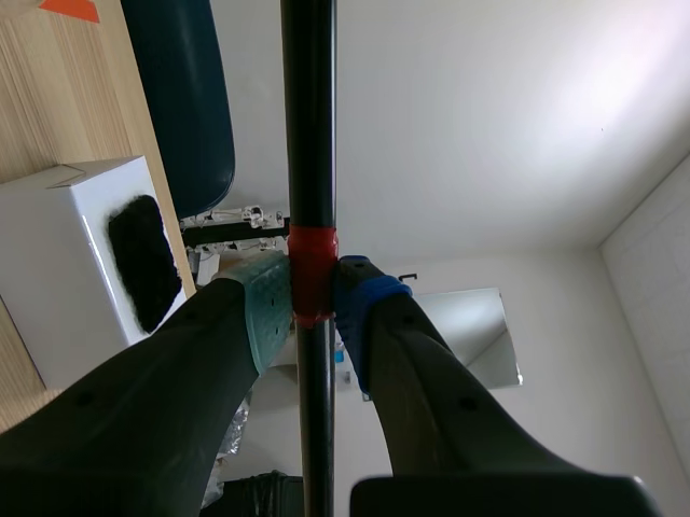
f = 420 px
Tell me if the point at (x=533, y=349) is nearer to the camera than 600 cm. yes
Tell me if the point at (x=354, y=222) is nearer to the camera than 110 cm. no
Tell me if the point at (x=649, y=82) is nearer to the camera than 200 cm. yes
